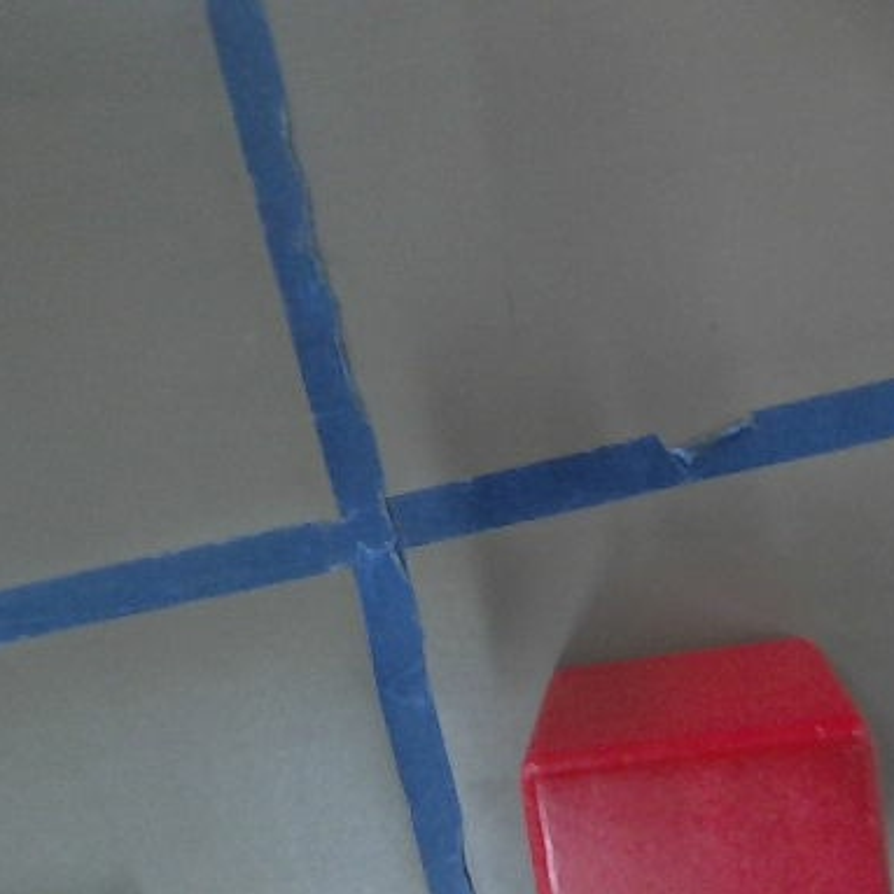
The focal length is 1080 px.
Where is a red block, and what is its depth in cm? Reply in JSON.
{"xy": [701, 794], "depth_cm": 15.0}
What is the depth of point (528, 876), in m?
0.205
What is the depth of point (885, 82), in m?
0.177
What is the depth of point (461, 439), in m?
0.192
